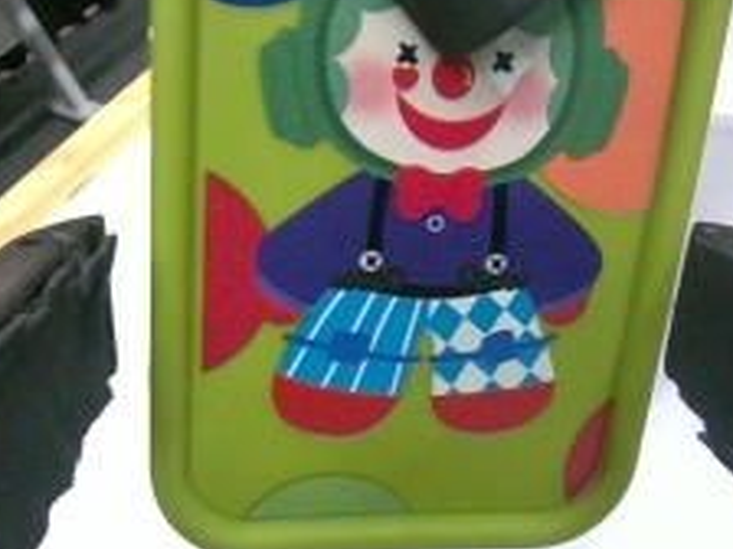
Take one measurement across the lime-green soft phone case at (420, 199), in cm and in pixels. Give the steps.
True size ≈ 6.8 cm
Endpoints: (155, 199), (688, 199)
Apparent size = 688 − 155 = 533 px
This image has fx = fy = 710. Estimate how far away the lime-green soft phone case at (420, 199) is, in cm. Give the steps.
Depth = focal length × true size ÷ apparent size = 710 × 6.8 ÷ 533 = 9.1 cm
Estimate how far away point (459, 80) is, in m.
0.086
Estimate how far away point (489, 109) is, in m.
0.087
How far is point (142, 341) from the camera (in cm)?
32.8
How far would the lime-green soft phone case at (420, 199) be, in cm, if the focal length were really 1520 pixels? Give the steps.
Depth = focal length × true size ÷ apparent size = 1520 × 6.8 ÷ 533 = 19.4 cm
